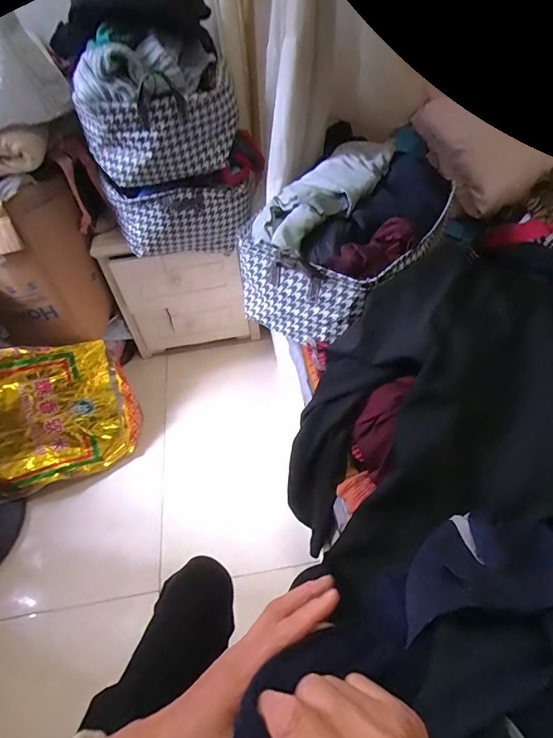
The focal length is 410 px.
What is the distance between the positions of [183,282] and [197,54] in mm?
603

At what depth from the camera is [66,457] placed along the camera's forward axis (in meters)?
1.217

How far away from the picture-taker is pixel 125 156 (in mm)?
934

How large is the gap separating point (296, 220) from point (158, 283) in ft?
2.183

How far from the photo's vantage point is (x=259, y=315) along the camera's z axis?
0.872m

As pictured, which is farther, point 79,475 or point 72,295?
point 72,295

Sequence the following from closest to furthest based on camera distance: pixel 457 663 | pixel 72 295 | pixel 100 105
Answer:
pixel 457 663 < pixel 100 105 < pixel 72 295

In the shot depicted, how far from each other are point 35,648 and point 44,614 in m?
0.076

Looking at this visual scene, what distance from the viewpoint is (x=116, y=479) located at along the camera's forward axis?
1.259 m

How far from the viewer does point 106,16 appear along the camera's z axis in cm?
78.5

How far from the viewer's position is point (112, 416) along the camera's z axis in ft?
4.223

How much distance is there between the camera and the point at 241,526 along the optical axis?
4.083 feet

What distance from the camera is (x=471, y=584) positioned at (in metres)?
0.385

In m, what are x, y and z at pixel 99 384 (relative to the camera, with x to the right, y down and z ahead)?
(-0.546, 0.049, 1.261)

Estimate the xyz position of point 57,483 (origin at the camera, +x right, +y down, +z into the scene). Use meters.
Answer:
(-0.650, 0.340, 1.212)

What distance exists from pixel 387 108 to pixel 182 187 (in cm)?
65.5

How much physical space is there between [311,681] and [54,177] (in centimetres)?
123.7

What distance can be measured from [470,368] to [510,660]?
1.043ft

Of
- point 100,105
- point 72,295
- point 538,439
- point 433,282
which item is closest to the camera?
point 538,439

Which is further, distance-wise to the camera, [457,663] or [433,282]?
[433,282]

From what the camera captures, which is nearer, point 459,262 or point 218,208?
point 459,262

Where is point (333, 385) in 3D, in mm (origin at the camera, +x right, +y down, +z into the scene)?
(93, 27, 665)

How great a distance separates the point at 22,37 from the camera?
96.0 cm
